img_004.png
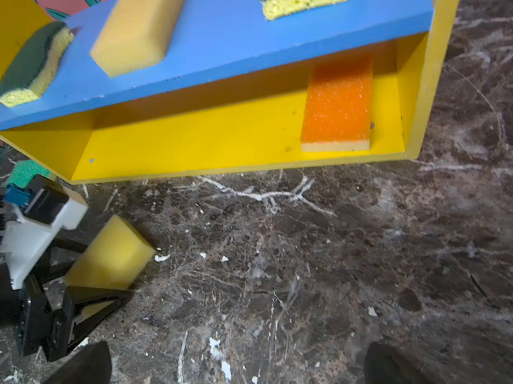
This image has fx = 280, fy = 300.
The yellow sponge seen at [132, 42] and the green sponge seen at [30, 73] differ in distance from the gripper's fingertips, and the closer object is the yellow sponge.
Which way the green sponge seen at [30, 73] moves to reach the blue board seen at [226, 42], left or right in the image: right.
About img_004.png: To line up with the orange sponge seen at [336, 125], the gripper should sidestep right.
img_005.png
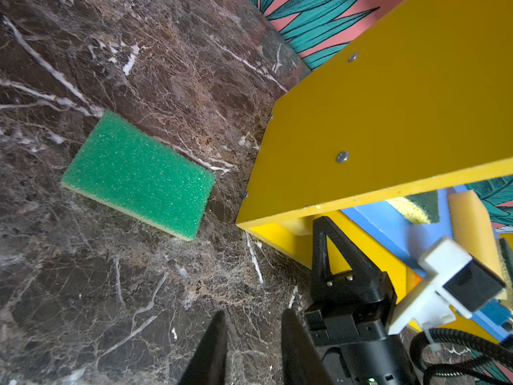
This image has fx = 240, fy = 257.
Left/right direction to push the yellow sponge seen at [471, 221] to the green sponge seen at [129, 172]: left.
